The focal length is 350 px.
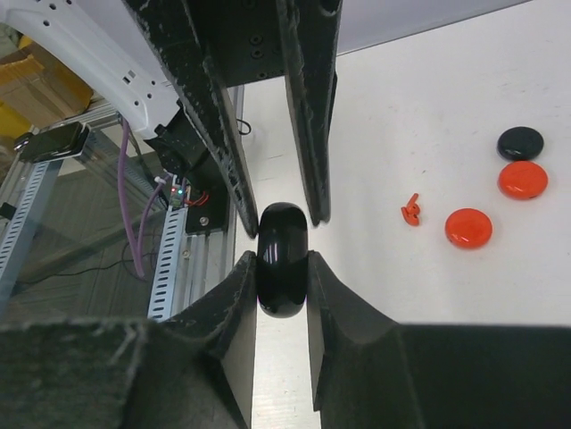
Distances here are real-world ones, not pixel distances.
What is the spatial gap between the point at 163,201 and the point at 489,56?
0.573 m

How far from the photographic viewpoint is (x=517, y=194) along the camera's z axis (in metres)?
0.398

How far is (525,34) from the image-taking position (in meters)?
0.526

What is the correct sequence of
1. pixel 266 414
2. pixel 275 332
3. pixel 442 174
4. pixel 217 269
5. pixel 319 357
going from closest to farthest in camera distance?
pixel 319 357 → pixel 266 414 → pixel 275 332 → pixel 442 174 → pixel 217 269

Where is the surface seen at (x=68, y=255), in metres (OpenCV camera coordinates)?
(-0.426, 0.074, 0.670)

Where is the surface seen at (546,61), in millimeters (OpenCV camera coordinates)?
(370, -222, 490)

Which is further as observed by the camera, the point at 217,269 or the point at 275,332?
the point at 217,269

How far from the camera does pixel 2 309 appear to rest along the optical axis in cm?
60.2

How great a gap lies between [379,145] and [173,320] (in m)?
0.477

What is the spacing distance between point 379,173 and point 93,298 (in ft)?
1.728

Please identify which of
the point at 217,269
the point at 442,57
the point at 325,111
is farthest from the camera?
the point at 442,57

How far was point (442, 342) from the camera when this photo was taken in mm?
33

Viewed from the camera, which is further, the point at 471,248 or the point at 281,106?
the point at 281,106

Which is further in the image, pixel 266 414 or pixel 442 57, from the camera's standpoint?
pixel 442 57

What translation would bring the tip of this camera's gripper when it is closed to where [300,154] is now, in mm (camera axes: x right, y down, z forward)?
(6, -41, -18)

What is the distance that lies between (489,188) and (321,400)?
422 mm

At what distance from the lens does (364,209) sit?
0.463 meters

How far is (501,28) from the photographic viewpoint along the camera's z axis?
0.547m

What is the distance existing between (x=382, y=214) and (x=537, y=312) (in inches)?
7.61

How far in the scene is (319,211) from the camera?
0.139 metres

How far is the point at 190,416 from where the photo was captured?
0.052 meters

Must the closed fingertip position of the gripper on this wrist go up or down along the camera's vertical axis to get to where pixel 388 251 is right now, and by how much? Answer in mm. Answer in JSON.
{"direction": "down", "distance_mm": 25}

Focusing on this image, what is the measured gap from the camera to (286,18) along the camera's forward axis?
0.109 meters

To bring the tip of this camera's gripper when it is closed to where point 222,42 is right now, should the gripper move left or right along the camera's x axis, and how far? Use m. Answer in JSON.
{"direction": "left", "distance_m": 0.026}

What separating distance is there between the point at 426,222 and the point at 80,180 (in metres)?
0.714

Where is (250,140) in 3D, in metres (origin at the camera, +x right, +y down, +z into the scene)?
(-0.063, -0.130, 0.595)

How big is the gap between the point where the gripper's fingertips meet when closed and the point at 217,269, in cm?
35.8
